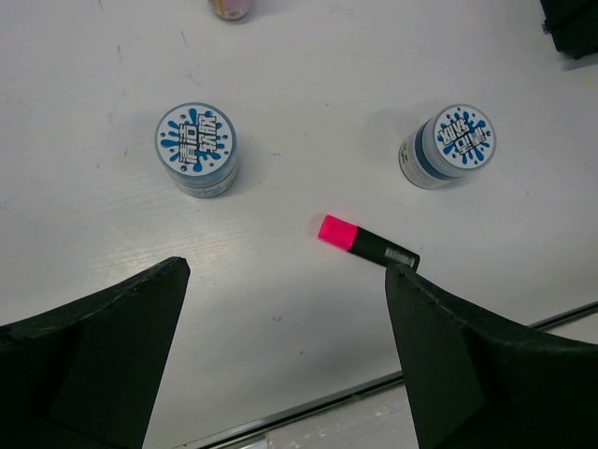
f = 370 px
<question>The spot at x=189, y=383 is how far from the camera?</question>
<answer>12.9 in</answer>
<question>Is the spot at x=376, y=230 less than 30 in away from where the picture was taken?</question>
<answer>Yep</answer>
<question>the spot at x=156, y=48 or the spot at x=493, y=74 nearer to camera</question>
<answer>The spot at x=156, y=48</answer>
<question>For this image, is the spot at x=425, y=35 less than 20 in away from the camera?</question>
<answer>Yep</answer>
<question>Please tell me the depth of the spot at x=177, y=369 as seen from the camera.</question>
<answer>12.9 in</answer>
